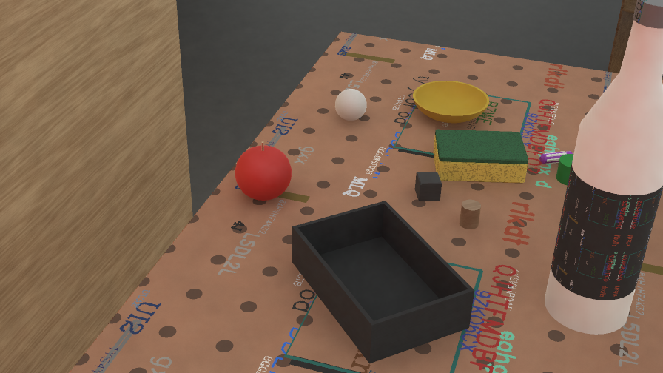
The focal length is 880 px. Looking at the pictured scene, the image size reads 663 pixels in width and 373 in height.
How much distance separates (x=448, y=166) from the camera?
0.987 m

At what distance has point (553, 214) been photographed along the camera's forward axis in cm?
94.9

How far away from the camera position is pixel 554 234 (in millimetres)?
917

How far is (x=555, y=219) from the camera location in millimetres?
941

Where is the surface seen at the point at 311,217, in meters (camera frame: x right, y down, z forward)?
(-0.022, 0.033, 0.934)

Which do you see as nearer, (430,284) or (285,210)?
(430,284)

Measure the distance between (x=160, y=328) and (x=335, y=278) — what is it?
0.162 meters

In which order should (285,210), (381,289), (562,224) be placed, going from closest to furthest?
1. (562,224)
2. (381,289)
3. (285,210)

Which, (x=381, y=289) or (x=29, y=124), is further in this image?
(x=29, y=124)

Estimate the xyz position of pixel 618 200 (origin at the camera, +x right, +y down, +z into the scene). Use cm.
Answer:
(23.2, 1.2, 71.3)

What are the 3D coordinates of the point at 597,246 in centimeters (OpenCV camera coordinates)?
(22.4, 5.1, 74.2)

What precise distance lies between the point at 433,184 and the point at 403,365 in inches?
10.09

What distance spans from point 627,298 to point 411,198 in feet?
0.887

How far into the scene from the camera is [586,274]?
0.761 metres

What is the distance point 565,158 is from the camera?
1001 millimetres

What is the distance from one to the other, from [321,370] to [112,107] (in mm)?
684

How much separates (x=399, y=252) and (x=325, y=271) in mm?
109

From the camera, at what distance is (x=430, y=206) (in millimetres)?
956

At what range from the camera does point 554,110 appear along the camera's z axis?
1.147 m

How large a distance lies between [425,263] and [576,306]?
0.468 feet

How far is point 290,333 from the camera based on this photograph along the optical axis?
0.784 metres

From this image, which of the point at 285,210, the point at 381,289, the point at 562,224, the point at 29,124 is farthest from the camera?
the point at 29,124
